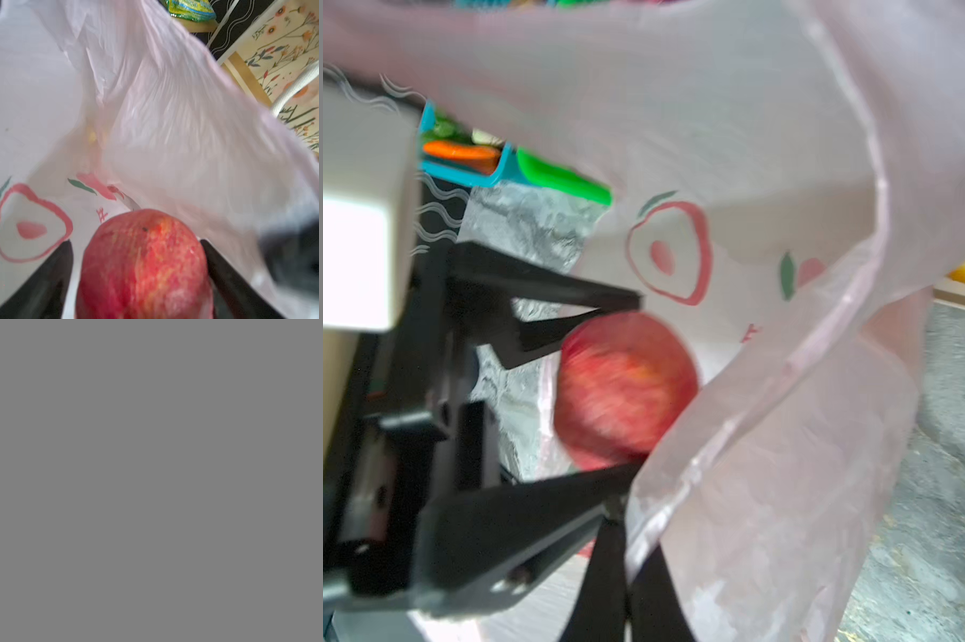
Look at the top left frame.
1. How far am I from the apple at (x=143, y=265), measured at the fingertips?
3.4 centimeters.
